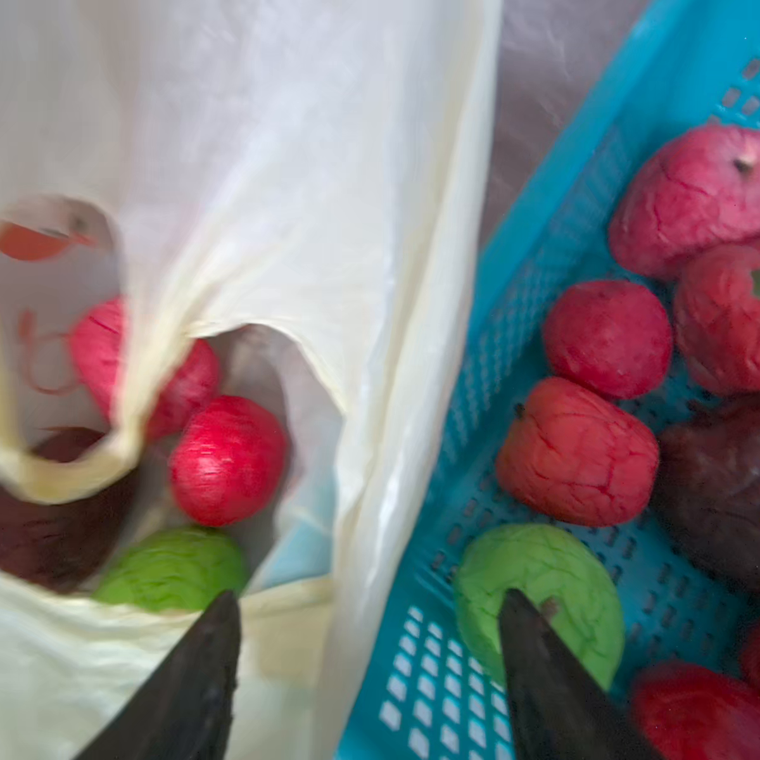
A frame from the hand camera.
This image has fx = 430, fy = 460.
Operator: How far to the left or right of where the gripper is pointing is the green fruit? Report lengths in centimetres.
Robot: Left: 8.2 cm.
